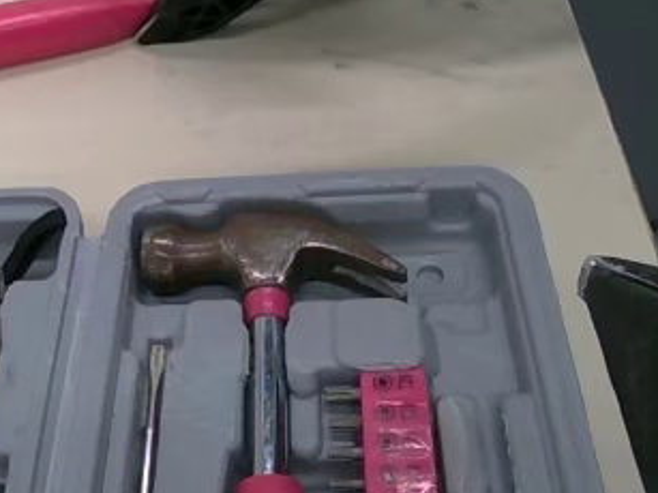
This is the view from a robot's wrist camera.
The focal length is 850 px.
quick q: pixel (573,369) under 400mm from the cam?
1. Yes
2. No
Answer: 1. Yes
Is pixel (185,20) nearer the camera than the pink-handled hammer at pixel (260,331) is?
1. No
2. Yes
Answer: 1. No
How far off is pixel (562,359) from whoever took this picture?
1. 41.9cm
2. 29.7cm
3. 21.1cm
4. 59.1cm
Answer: 3. 21.1cm
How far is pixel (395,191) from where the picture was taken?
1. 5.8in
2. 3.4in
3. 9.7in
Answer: 3. 9.7in
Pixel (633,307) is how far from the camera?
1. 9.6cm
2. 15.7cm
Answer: 1. 9.6cm
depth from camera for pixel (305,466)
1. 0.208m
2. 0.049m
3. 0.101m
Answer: 1. 0.208m
